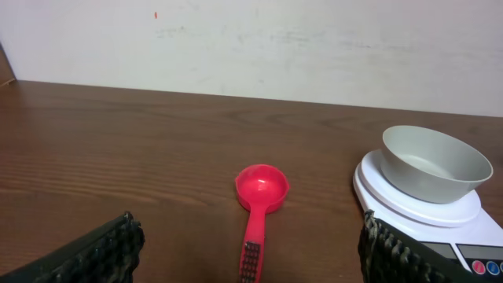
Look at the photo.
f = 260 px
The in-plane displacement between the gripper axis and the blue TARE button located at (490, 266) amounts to 0.24 m right and 0.15 m down.
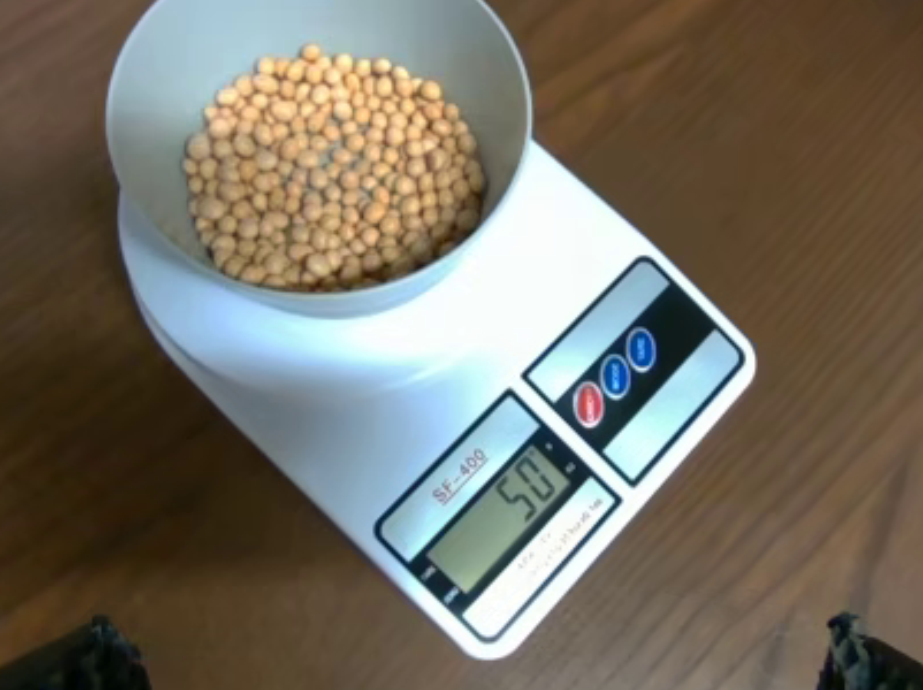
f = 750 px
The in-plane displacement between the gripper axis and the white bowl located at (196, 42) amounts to 0.09 m left and 0.07 m up.
